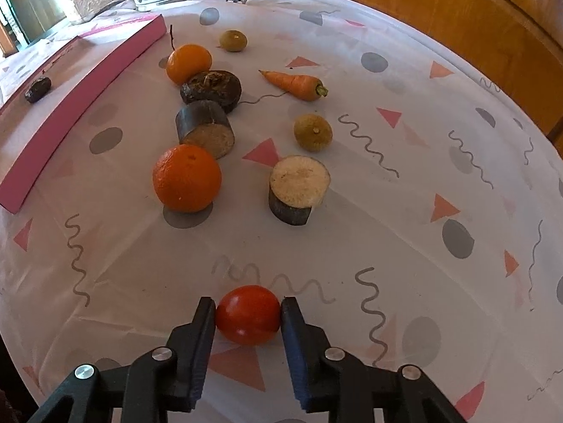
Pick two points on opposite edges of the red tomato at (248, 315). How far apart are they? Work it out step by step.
Physical size ≈ 2.8 cm
Edge pixels: (248, 285), (248, 345)
Apparent size = 345 − 285 = 60 px
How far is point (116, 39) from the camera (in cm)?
27.7
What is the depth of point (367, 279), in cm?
13.7
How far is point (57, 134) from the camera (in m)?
0.18
